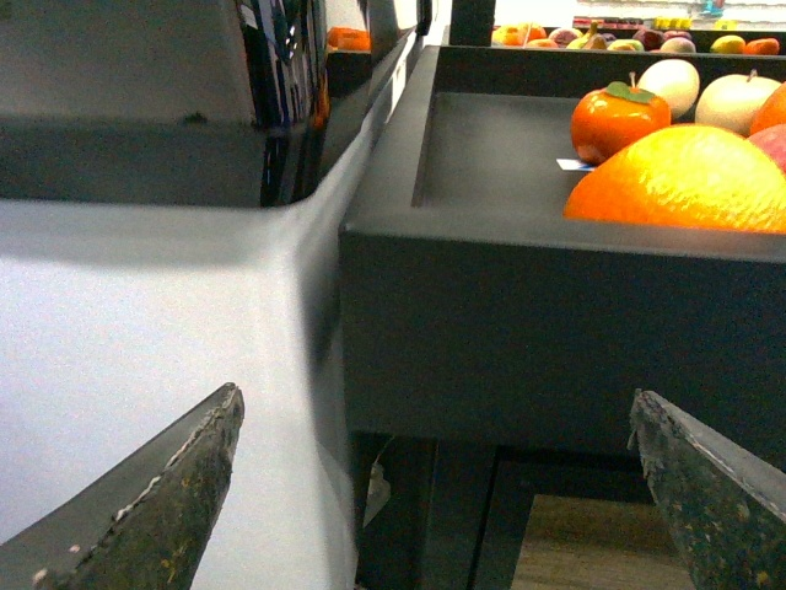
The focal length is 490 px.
### How far does the TCP still need to travel forward to reach the level of the persimmon near (614,119)?
Estimated 31.5 centimetres.

